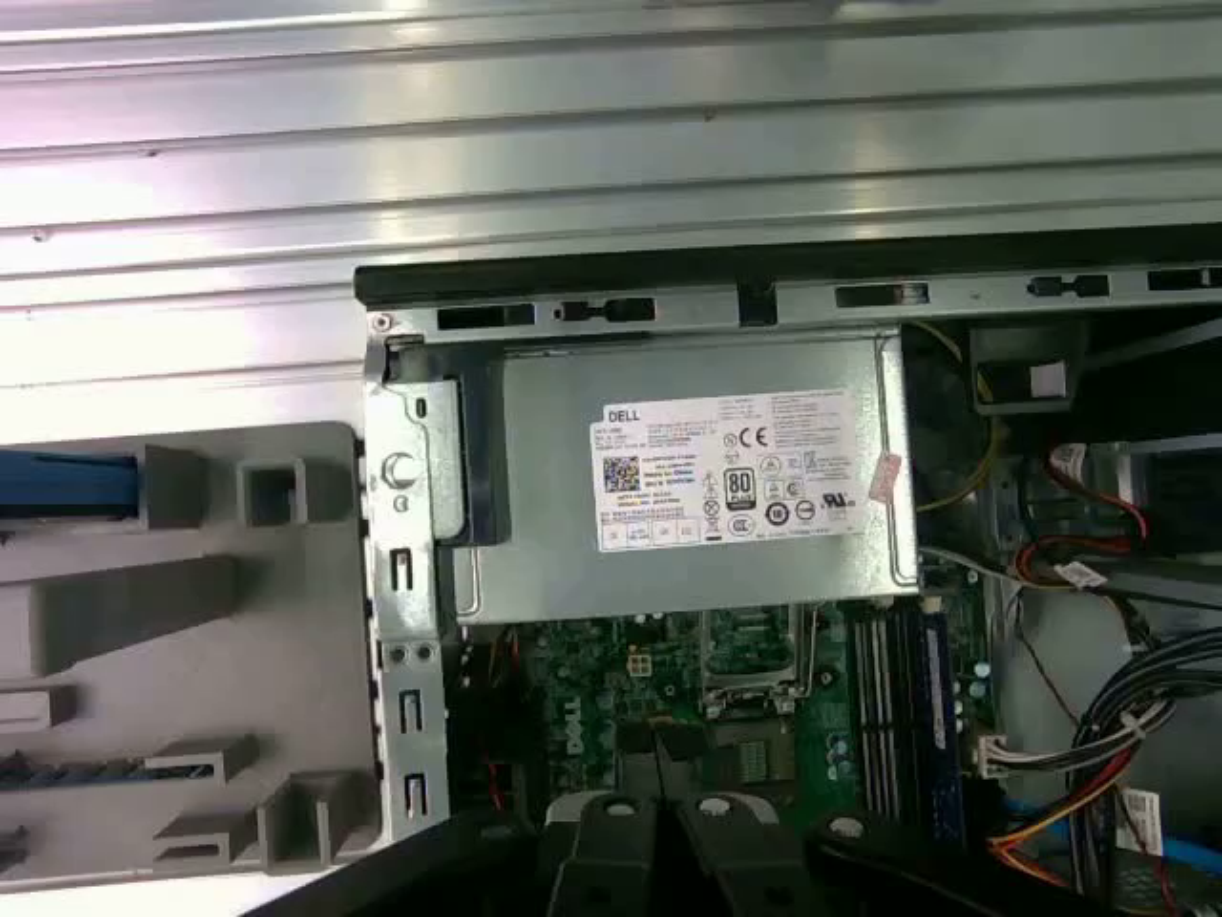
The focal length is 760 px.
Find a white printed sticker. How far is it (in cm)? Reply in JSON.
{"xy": [732, 469], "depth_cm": 22.0}
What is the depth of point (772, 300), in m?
0.213
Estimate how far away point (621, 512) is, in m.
0.219
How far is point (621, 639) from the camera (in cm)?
35.7
